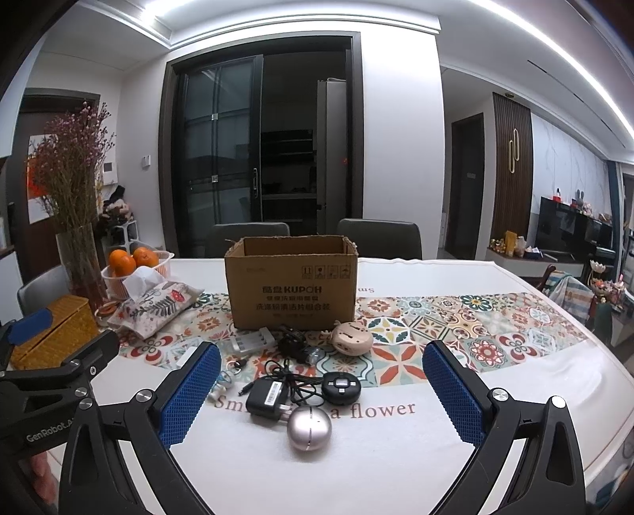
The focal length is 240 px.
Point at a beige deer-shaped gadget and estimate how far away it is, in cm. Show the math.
Pixel: (352, 337)
Endpoints: (331, 342), (372, 336)
Size in the image = √((372 − 331)² + (342 − 336)²) = 41 px
Physical size ≈ 6.9 cm
Distance = focal length × physical size ÷ size in the image = 240 × 6.9 ÷ 41 = 40.4 cm
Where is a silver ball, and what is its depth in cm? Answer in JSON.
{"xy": [309, 428], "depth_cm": 22.9}
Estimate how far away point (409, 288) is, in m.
0.623
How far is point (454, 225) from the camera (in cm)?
338.1
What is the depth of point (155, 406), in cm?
6.0
